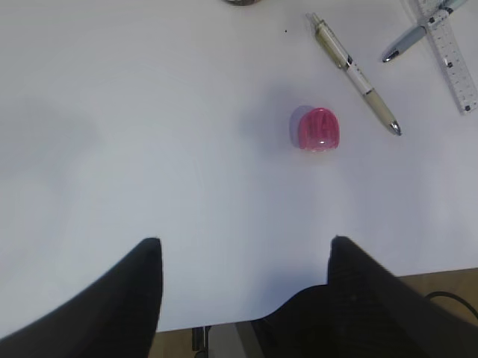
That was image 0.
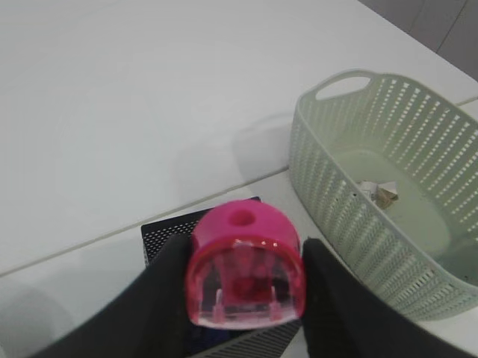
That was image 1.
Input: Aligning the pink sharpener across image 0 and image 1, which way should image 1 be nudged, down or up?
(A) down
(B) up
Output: (B) up
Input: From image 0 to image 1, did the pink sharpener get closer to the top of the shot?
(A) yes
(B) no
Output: (B) no
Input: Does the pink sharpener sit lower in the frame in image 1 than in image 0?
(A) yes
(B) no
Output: (A) yes
